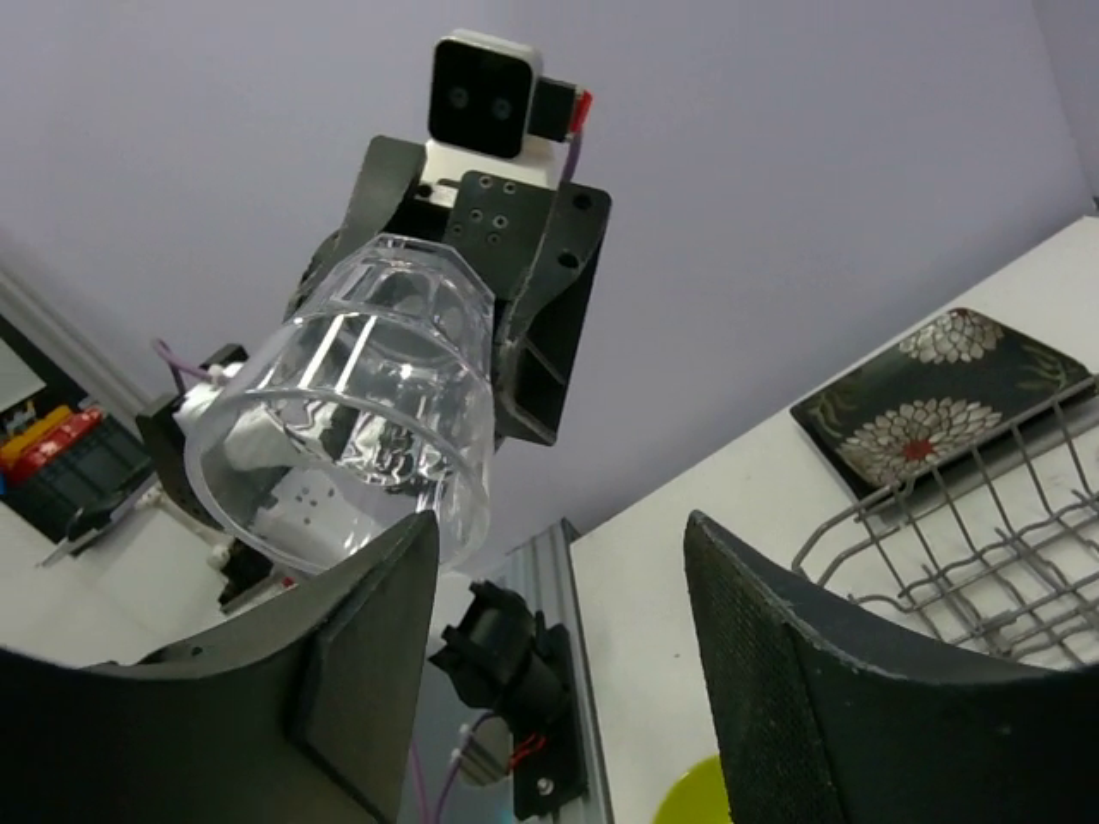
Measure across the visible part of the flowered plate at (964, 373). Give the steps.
Physical size ≈ 20.7 cm
Opposite edges: (824, 456), (1028, 338)
Apparent size = √((1028 − 824)² + (456 − 338)²) = 236 px
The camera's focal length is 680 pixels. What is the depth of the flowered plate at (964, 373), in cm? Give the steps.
Distance from the camera = focal length × physical size / apparent size = 680 × 20.7 / 236 = 59.6 cm
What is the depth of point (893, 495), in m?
0.565
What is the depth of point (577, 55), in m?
0.674
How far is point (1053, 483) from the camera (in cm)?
51.1
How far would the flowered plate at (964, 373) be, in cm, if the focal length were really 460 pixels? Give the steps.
Distance from the camera = focal length × physical size / apparent size = 460 × 20.7 / 236 = 40.3 cm
